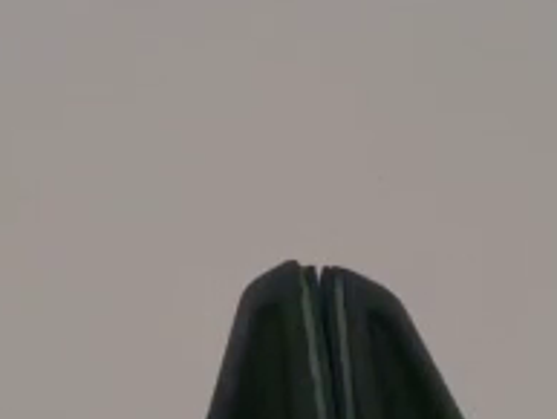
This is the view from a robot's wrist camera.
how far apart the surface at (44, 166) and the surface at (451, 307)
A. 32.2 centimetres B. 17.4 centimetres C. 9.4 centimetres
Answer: B
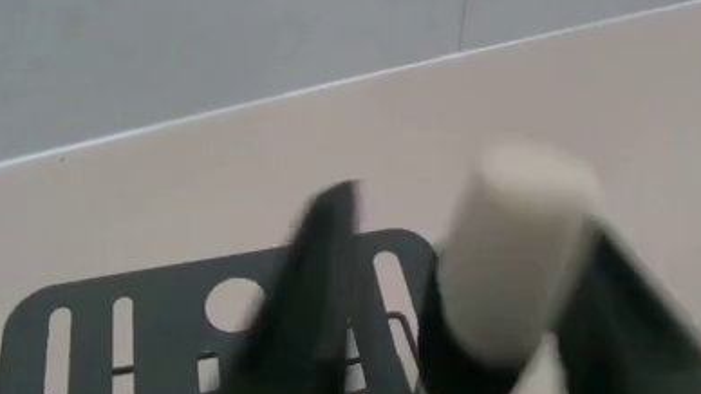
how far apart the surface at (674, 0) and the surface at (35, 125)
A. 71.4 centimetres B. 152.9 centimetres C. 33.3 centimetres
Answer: A
